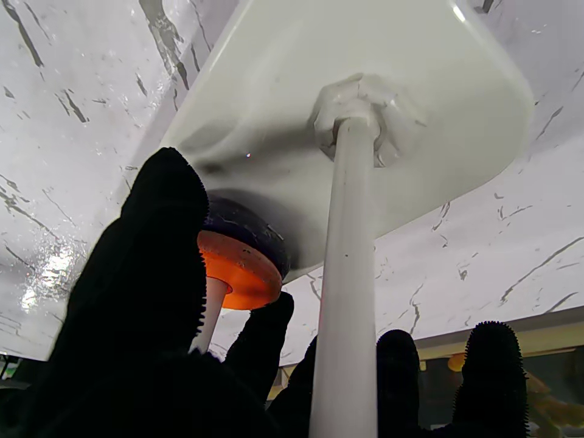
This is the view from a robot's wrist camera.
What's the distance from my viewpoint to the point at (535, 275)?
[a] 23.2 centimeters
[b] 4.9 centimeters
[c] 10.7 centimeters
a
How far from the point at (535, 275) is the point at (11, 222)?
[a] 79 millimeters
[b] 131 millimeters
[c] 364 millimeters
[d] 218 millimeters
c
